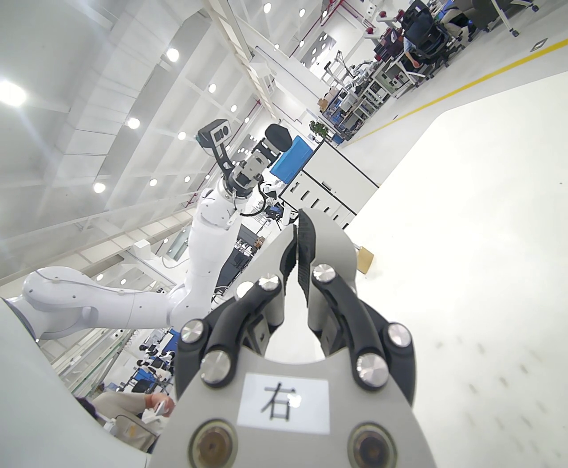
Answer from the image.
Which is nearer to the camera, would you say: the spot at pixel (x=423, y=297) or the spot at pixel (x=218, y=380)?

the spot at pixel (x=218, y=380)

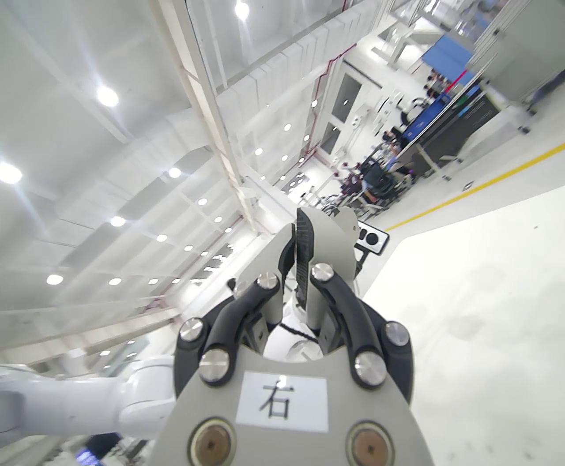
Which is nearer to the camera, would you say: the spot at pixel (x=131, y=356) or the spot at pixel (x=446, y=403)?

the spot at pixel (x=446, y=403)

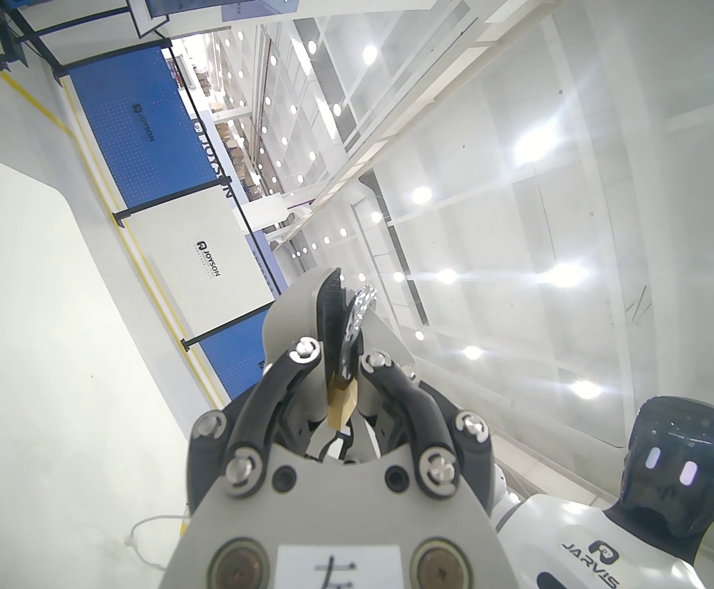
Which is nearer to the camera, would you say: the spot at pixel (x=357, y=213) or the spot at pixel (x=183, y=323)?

the spot at pixel (x=183, y=323)

